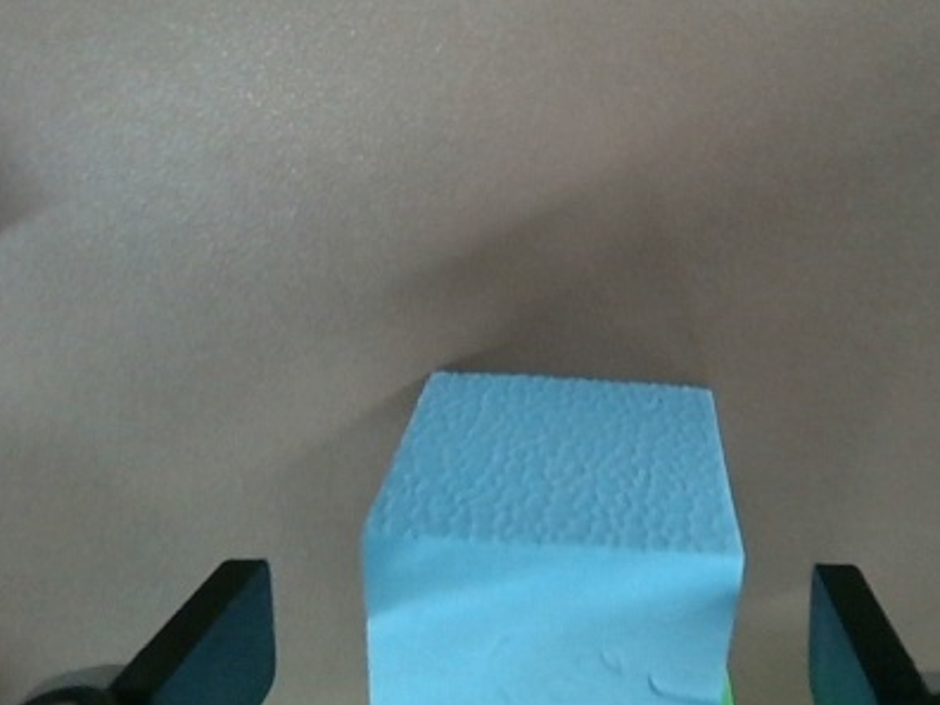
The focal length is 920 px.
Report fingertip-to-light blue block at 556,627 range.
=> I estimate 18 mm.
